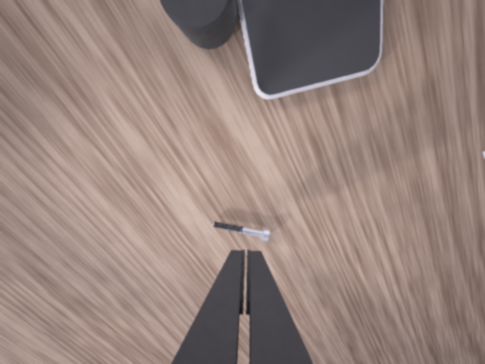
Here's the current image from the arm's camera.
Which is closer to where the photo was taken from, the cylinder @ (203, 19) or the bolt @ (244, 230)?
Going with the cylinder.
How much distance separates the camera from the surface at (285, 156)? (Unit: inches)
Close to 5.2 in.
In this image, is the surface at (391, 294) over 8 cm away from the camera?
Yes.
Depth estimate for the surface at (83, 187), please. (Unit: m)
About 0.143 m.
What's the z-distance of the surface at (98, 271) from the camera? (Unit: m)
Around 0.173 m.
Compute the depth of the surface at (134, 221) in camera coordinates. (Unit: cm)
Roughly 15.3 cm.
